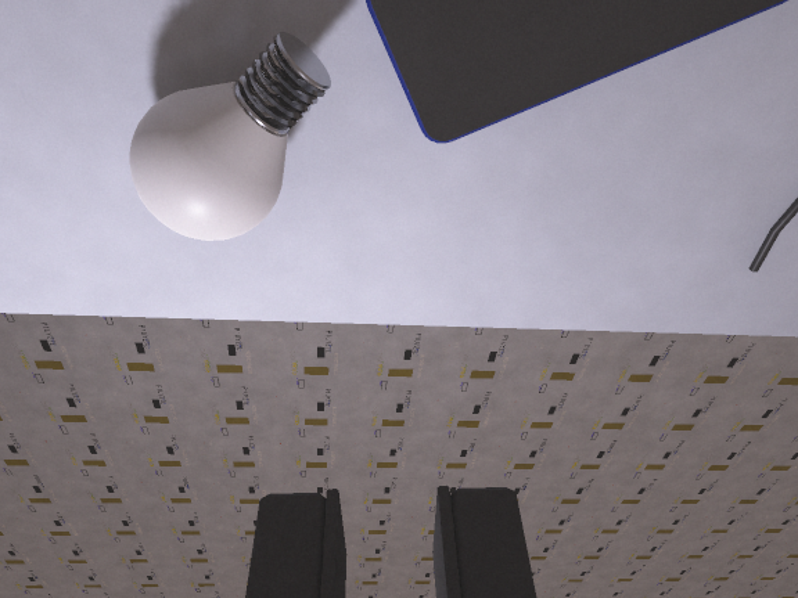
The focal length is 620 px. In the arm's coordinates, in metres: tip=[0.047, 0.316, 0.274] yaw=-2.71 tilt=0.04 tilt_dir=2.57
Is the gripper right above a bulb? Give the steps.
Bulb: pixel (225, 144)
Spot straight below the gripper: (368, 78)
Gap right in the image ≈ -0.053 m
Gap up in the image ≈ -0.002 m
Image right, in the arm's axes = (cos(yaw), sin(yaw)) = (cos(-2.71), sin(-2.71)) = (-0.908, -0.418)
Image up, in the arm's axes = (-sin(yaw), cos(yaw)) = (0.418, -0.908)
Move = gap right × image right + gap up × image up = -0.053 × (-0.908, -0.418) + (-0.002) × (0.418, -0.908) = (0.047, 0.024) m
Goal = tip + move = (0.047, 0.316) + (0.047, 0.024) = (0.094, 0.340) m
Length of the move = √(0.047² + 0.024²) = 0.053 m
Lined up (within 0.02 m)? 0.053 ≥ 0.02, so no
